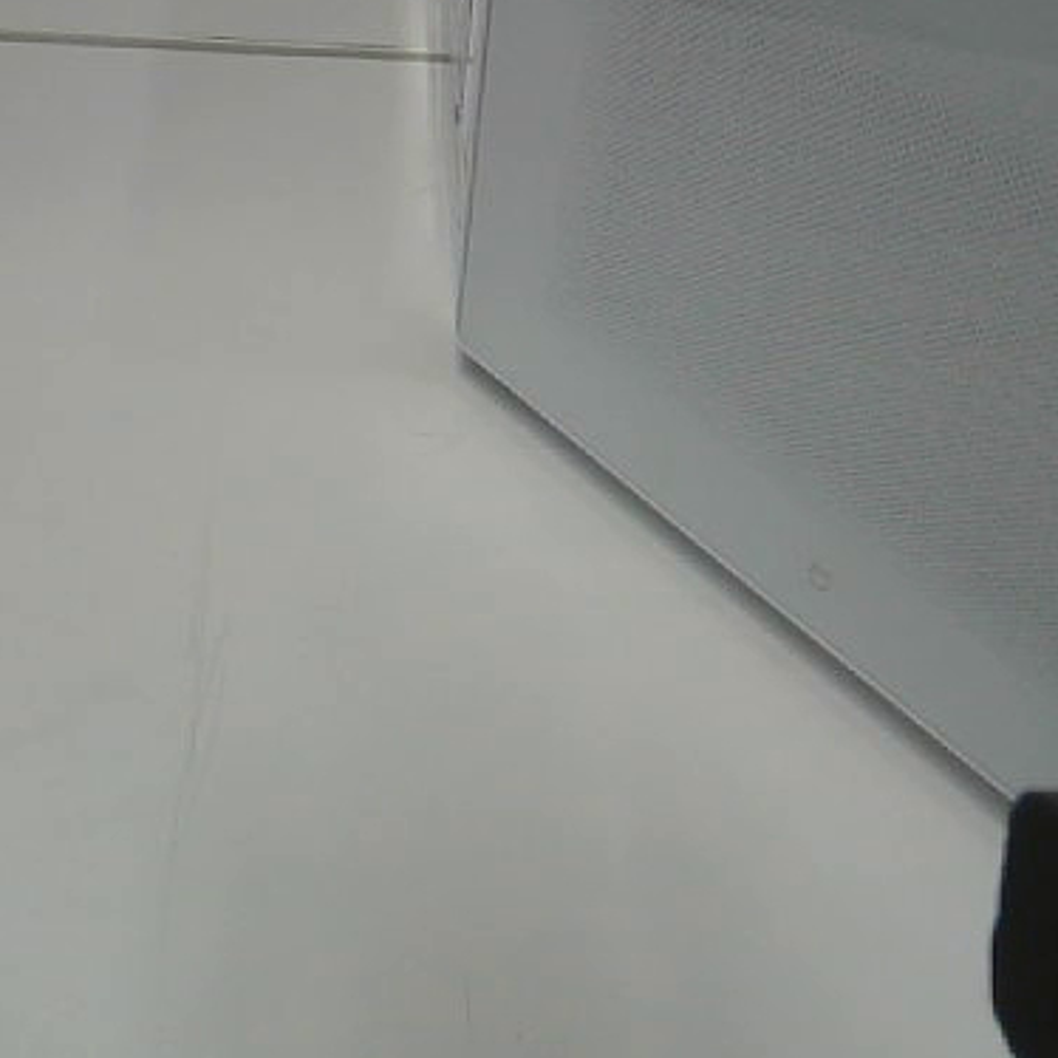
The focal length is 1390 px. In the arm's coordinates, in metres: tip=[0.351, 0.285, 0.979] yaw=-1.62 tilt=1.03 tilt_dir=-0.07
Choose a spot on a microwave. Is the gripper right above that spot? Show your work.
Microwave: at (932, 275)
Going straight down, the gripper lands: below the image
Error right in the image: about 0.127 m
Error up in the image: about 0.225 m
Image right, in the arm's axes = (cos(yaw), sin(yaw)) = (cos(-1.62), sin(-1.62)) = (-0.049, -0.999)
Image up, in the arm's axes = (-sin(yaw), cos(yaw)) = (0.999, -0.049)
Move = error right * image right + error up * image up = 0.127 * (-0.049, -0.999) + 0.225 * (0.999, -0.049) = (0.219, -0.138) m
Target = tip + move = (0.351, 0.285) + (0.219, -0.138) = (0.570, 0.147) m
Distance to move = sqrt(0.219^2 + (-0.138)^2) = 0.259 m
Lined up (within 0.02 m)? 0.259 >= 0.02, so no
